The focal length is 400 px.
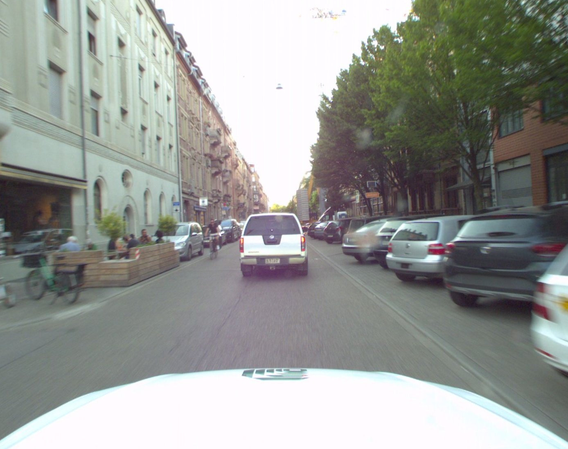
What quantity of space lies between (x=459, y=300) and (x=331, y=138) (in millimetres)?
21145

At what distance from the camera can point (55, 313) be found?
673cm

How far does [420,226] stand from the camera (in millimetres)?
8489

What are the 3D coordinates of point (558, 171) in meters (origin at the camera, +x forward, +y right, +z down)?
(17.89, 12.01, -2.32)

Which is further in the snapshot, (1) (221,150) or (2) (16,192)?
(1) (221,150)

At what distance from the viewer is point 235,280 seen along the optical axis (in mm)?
10392

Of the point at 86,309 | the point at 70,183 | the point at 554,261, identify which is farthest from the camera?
the point at 70,183

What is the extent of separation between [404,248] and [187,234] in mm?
10678

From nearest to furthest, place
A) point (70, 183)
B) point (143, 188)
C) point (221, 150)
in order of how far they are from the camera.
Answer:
point (70, 183), point (143, 188), point (221, 150)

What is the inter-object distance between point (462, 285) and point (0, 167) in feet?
33.5

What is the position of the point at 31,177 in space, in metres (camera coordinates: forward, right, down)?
(11.93, -7.82, -1.45)

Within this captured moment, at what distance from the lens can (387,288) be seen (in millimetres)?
8391

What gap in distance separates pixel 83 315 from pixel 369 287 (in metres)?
5.70

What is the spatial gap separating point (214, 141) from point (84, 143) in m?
31.2

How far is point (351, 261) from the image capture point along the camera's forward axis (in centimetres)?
1454

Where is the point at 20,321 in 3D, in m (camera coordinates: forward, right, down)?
(6.25, -4.26, 1.54)

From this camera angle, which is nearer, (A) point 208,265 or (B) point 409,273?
(B) point 409,273

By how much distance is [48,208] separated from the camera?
744 inches

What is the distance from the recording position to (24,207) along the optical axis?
1891 cm

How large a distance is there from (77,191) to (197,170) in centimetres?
2321

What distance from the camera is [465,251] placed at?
5.97 metres

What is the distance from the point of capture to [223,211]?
2106 inches

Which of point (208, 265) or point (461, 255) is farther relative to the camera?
point (208, 265)
